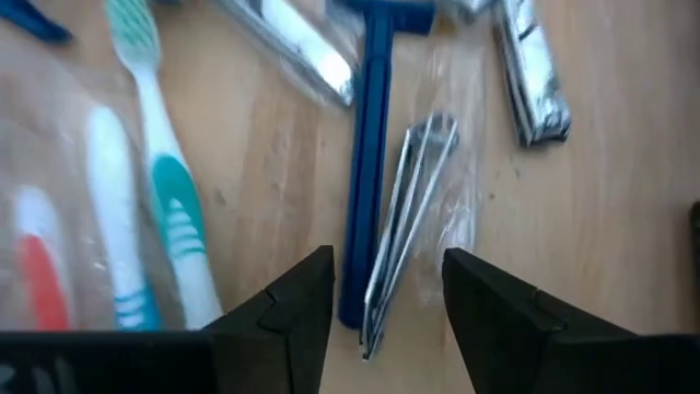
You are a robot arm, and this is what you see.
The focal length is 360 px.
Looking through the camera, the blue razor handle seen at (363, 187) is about 0.11 m away.
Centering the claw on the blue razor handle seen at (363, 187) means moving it 0.01 m to the left and 0.02 m up.
